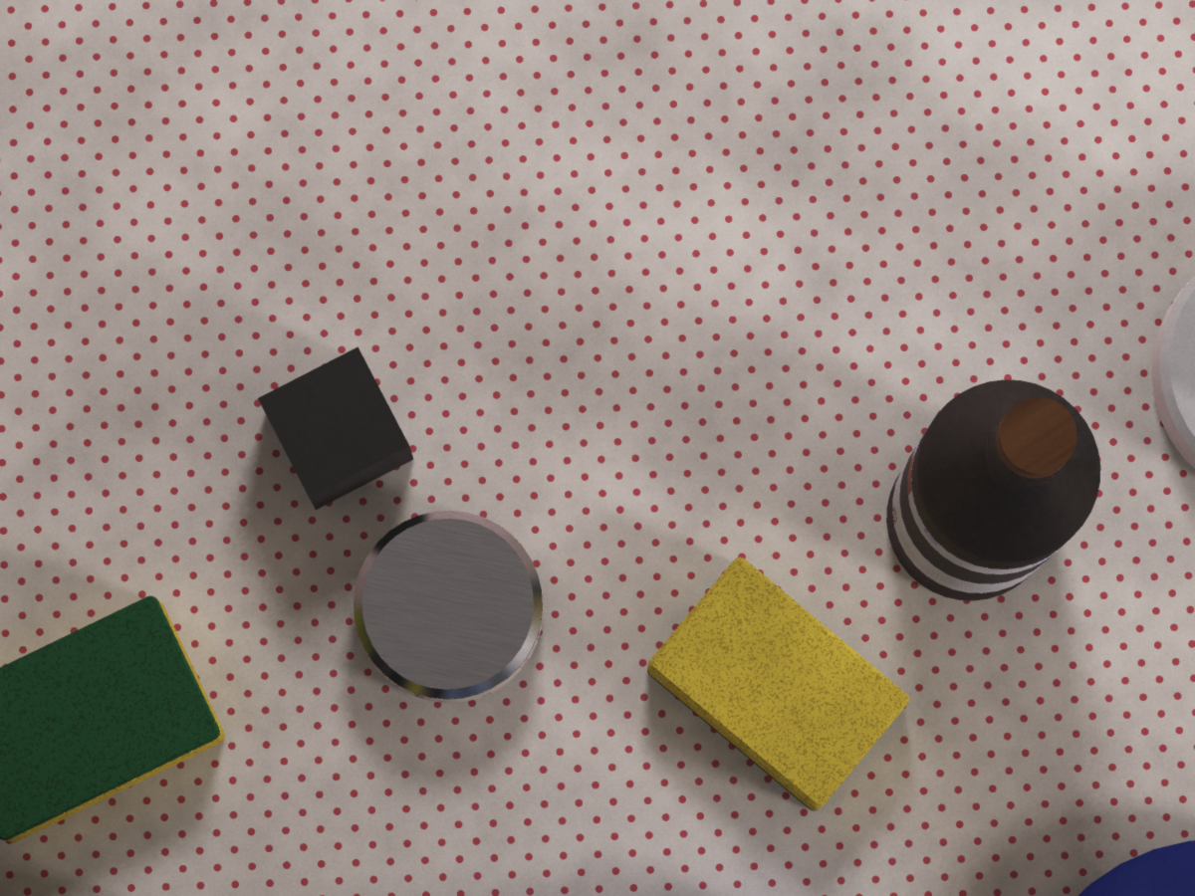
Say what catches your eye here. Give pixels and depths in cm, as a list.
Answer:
- block (337, 428): 194.1 cm

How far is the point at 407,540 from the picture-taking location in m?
1.951

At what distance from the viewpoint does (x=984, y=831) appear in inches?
77.58

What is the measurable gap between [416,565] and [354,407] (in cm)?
7.7

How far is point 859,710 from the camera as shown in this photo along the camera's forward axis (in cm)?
194.2

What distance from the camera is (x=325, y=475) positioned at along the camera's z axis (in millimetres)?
1938

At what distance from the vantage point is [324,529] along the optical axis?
1.986m

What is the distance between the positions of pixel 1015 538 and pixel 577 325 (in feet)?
0.974

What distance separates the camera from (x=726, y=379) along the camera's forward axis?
1.996m

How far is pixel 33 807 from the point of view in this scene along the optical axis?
1935mm

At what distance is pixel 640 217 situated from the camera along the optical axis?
2005 mm

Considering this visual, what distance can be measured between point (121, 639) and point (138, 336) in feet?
0.482

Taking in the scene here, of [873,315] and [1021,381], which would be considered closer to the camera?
[1021,381]

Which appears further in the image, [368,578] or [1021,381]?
[368,578]

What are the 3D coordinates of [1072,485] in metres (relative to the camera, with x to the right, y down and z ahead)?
(0.193, 0.015, 1.771)

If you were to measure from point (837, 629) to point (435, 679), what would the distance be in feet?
0.614

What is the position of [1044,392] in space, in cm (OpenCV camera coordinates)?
(18.5, -2.3, 179.9)
